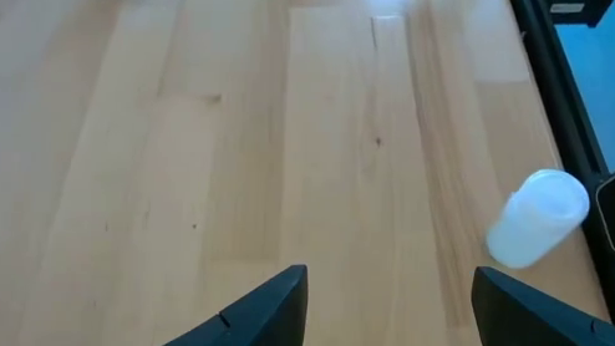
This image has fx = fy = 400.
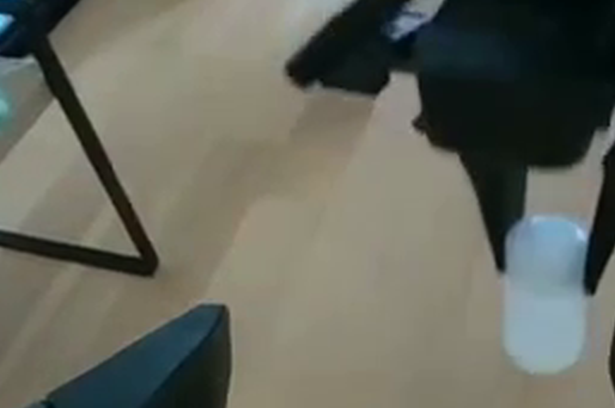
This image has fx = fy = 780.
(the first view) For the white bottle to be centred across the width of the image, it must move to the left.
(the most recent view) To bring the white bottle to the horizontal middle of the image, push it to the left.
